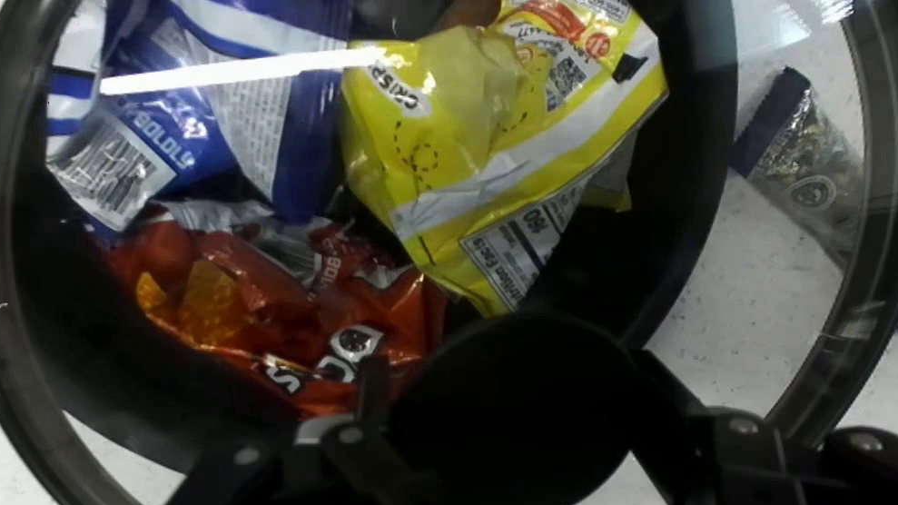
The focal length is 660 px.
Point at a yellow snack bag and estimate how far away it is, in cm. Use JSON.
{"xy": [493, 110], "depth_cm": 20.1}
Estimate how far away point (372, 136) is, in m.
0.199
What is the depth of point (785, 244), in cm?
32.5
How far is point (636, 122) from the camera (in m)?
0.211
